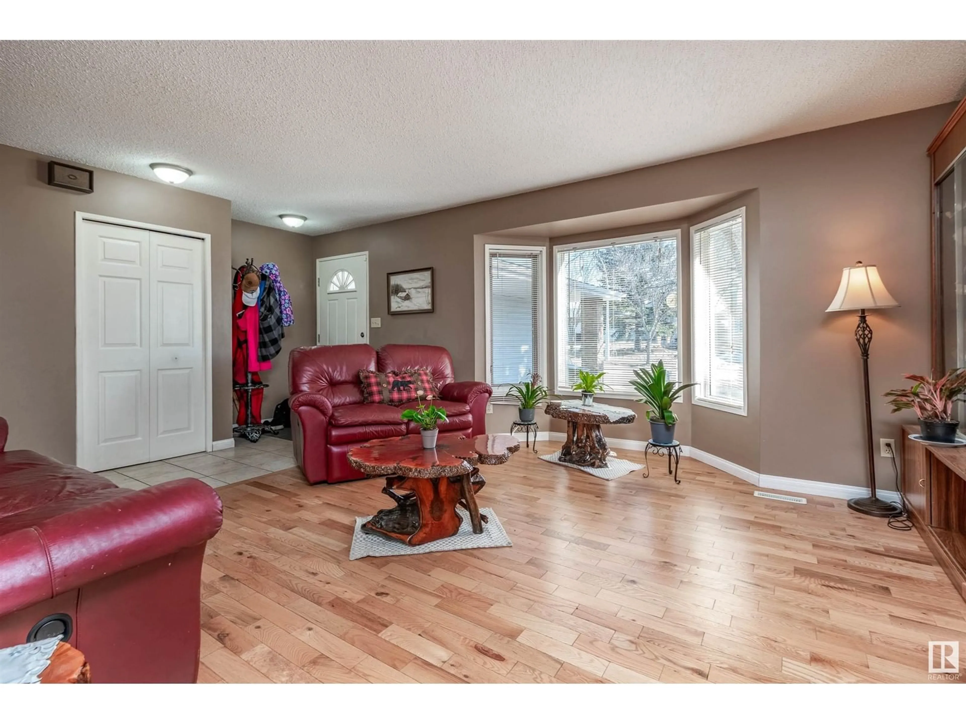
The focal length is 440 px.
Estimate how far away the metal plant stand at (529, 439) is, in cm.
427.0
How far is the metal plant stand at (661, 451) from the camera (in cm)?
336.5
